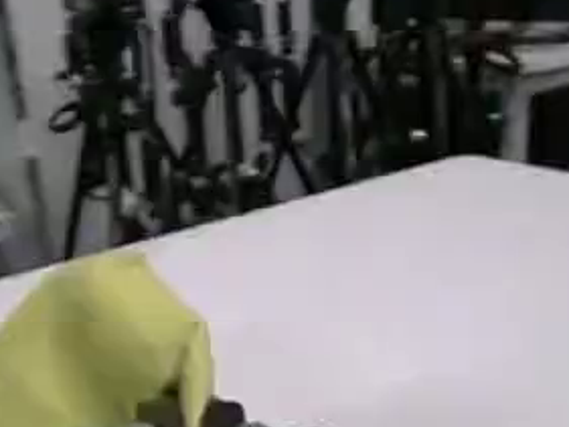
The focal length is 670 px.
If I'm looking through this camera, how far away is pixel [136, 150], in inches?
46.2 in
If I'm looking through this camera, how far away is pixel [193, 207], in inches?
49.7 in
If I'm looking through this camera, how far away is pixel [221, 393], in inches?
15.9 in
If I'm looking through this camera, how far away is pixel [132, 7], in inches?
41.9 in
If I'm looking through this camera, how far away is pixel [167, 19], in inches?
47.9 in
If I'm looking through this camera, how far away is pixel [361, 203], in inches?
28.9 in
